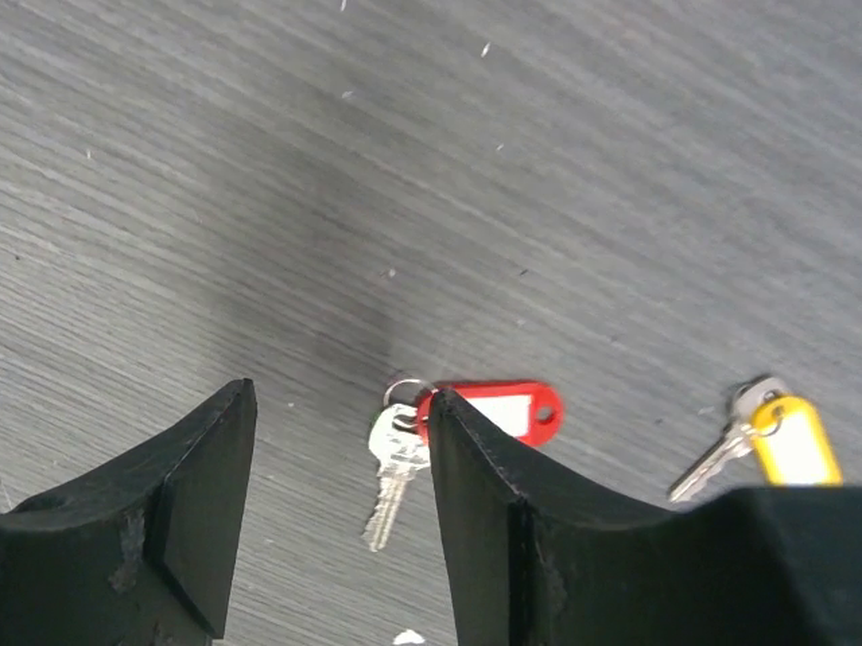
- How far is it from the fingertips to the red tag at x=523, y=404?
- 72 mm.
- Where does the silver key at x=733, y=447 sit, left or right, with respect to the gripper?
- Right.
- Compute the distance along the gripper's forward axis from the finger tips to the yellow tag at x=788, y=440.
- 13 mm.
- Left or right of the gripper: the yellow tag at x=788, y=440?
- Right.
